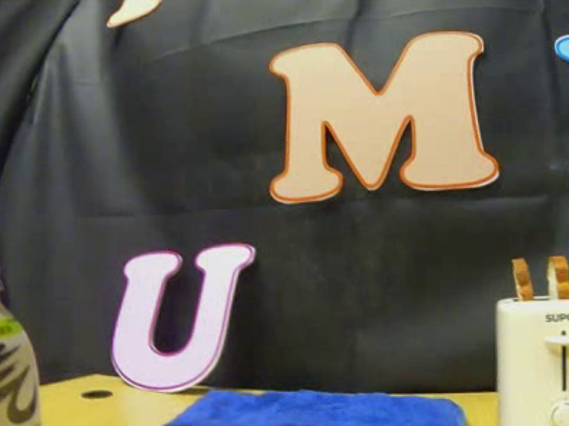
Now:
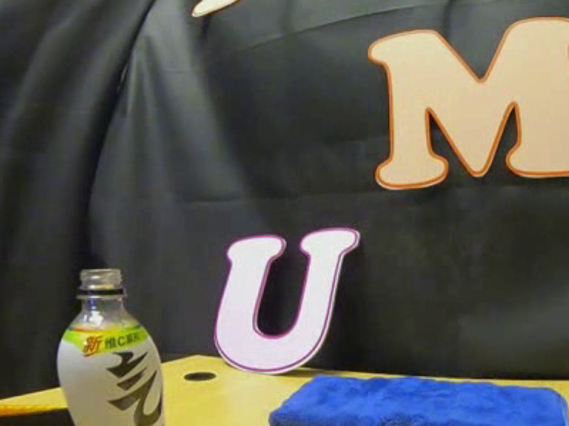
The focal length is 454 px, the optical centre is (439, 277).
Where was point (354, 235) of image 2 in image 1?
[249, 250]
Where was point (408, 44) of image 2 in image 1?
[310, 58]
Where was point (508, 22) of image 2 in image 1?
[410, 35]
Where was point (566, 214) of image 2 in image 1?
[460, 226]
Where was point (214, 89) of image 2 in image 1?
[120, 101]
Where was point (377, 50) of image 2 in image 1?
[279, 63]
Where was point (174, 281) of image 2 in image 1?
[72, 298]
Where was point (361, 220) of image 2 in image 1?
[257, 234]
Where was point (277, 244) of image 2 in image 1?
[173, 260]
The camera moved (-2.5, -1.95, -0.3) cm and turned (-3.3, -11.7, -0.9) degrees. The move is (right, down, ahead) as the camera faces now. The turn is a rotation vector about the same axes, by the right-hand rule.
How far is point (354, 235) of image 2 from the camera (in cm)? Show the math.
In image 1: (249, 250)
Lens distortion: too large to triangulate
Depth ≈ 82.1 cm
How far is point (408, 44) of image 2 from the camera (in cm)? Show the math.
In image 1: (310, 58)
Lens distortion: too large to triangulate
Depth ≈ 72.9 cm
